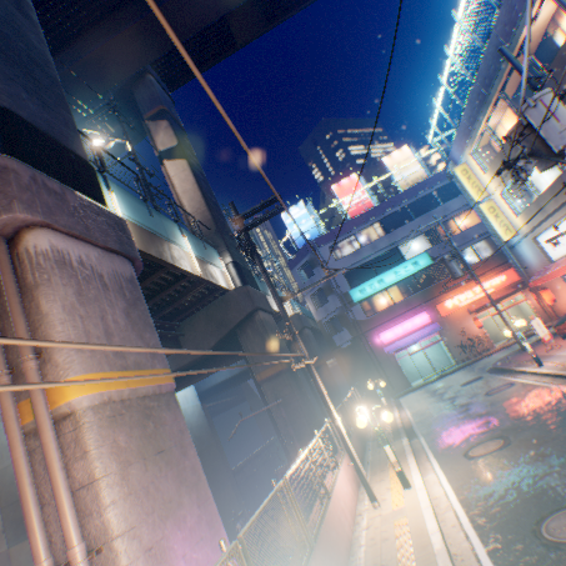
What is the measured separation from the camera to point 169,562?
612 cm

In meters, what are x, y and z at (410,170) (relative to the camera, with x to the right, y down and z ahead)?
(12.63, -11.30, 39.94)

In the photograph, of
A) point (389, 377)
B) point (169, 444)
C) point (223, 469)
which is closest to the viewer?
point (169, 444)

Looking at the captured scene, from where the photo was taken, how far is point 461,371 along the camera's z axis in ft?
101

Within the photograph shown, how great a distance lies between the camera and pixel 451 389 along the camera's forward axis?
83.0ft

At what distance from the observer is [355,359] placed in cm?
3757

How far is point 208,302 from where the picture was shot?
2104 cm

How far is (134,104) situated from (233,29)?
8.12 m

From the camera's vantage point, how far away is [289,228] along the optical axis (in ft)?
137

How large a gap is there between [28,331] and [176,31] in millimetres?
22303

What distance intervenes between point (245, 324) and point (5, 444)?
1162 centimetres

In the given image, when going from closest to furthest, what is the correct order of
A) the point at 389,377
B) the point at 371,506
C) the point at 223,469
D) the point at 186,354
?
1. the point at 371,506
2. the point at 186,354
3. the point at 223,469
4. the point at 389,377

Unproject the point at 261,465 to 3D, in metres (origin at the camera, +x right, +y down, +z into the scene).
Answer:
(-2.29, 18.81, 42.38)

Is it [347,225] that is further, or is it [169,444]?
[347,225]

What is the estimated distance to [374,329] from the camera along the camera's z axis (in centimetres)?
3640

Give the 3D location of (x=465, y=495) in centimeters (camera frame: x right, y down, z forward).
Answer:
(423, 493, 978)

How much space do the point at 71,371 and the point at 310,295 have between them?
114ft

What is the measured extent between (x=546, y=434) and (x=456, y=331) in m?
25.3

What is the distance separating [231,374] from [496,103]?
25.9m

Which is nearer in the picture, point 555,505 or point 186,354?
point 555,505

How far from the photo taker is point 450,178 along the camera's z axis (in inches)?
1053

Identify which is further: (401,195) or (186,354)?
(401,195)

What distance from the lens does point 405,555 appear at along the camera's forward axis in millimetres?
7875
